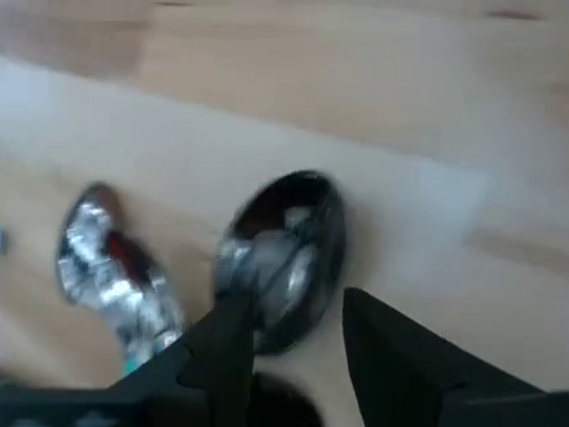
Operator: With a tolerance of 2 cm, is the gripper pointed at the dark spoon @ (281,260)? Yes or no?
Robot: Yes.
